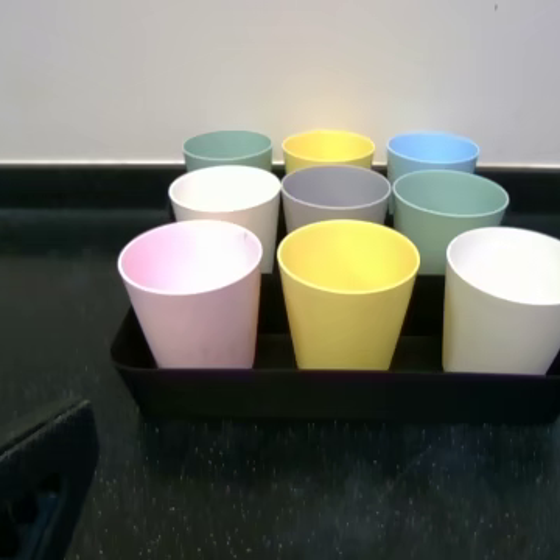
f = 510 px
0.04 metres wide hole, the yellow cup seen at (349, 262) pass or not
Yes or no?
no
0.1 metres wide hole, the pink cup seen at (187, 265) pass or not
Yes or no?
yes
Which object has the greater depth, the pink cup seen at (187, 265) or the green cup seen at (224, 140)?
the green cup
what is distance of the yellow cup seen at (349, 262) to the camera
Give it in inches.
roughly 11.6 inches
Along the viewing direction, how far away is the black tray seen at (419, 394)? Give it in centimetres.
roughly 26.3 centimetres
